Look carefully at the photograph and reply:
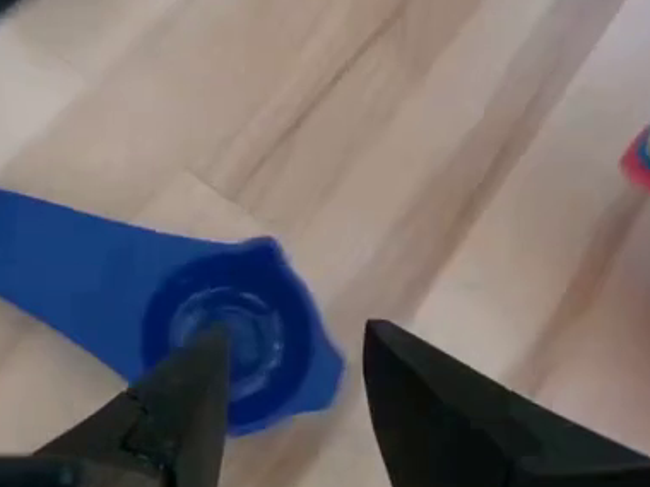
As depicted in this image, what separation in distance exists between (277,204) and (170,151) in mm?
42

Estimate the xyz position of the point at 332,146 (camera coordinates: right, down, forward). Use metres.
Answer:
(0.002, -0.035, 0.203)

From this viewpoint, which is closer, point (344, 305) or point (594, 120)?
point (344, 305)

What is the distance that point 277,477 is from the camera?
0.165m

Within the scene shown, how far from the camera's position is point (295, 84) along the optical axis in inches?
8.18

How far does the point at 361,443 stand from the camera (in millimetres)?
174

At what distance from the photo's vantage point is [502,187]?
0.213m

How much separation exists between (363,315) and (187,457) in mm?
126

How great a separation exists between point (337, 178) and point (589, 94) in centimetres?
11.0

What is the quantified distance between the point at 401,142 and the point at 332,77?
0.117ft

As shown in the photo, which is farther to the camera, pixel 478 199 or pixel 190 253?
pixel 478 199

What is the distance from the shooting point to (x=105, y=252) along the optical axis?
0.155 metres

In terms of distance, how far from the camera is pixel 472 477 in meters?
0.068

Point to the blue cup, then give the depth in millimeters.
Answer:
[134,306], 150 millimeters

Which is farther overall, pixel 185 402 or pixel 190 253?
pixel 190 253

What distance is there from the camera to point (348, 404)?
0.580ft

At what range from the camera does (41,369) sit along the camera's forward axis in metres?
0.159

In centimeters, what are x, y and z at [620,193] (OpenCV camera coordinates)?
(10.7, -1.8, 22.3)
